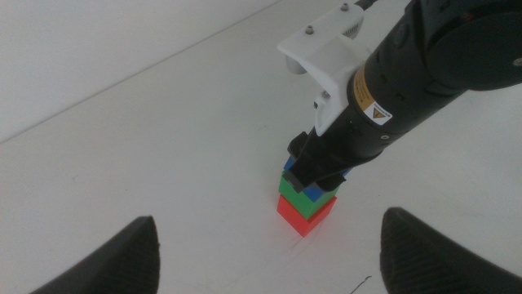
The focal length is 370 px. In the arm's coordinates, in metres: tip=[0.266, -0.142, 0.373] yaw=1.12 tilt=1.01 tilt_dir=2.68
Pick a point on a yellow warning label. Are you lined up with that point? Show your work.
Yellow warning label: pixel (363, 96)
Where the gripper would land if lowered vertically: below the image
Offset right in the image: about 0.065 m
Offset up in the image: about 0.121 m
Image right, in the arm's axes = (cos(yaw), sin(yaw)) = (cos(1.12), sin(1.12)) = (0.436, 0.900)
Image up, in the arm's axes = (-sin(yaw), cos(yaw)) = (-0.900, 0.436)
Move = offset right * image right + offset up * image up = 0.065 * (0.436, 0.900) + 0.121 * (-0.900, 0.436) = (-0.081, 0.111) m
Goal = tip + move = (0.266, -0.142) + (-0.081, 0.111) = (0.185, -0.031) m
Length of the move = sqrt((-0.081)^2 + 0.111^2) = 0.137 m
Lined up (within 0.02 m)? 0.137 >= 0.02, so no
